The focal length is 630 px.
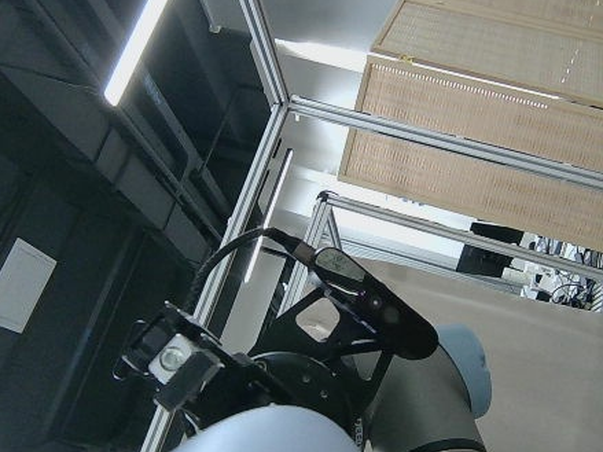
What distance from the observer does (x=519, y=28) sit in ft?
6.65

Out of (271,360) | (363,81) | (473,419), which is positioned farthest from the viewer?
(363,81)

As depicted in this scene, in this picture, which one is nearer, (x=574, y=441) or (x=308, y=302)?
(x=308, y=302)

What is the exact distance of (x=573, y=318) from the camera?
178.1 cm

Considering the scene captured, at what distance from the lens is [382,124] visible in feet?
4.66

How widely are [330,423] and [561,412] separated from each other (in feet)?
5.76

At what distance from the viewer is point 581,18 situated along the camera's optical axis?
2.02 metres

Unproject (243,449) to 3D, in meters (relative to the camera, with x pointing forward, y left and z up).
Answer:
(0.139, 0.013, -0.049)

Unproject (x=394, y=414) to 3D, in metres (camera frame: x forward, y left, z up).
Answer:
(0.418, -0.062, -0.126)

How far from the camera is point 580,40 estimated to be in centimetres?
199.4

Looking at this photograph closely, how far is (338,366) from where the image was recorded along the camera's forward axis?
39.2 centimetres

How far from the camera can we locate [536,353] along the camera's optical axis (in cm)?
176.7

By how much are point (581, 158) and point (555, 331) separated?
49.9cm

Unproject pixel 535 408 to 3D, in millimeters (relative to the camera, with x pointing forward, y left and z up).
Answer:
(1725, -651, -510)

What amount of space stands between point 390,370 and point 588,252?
1.84m

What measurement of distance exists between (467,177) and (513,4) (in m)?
0.66

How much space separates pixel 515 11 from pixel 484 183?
0.64 meters

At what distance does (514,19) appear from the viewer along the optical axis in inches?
80.47

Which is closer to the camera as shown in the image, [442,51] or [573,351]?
[573,351]

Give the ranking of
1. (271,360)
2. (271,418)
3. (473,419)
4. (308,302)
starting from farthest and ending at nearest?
1. (473,419)
2. (308,302)
3. (271,360)
4. (271,418)

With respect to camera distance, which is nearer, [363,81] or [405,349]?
[405,349]

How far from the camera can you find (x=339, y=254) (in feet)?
1.24

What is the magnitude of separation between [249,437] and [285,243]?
23.7cm
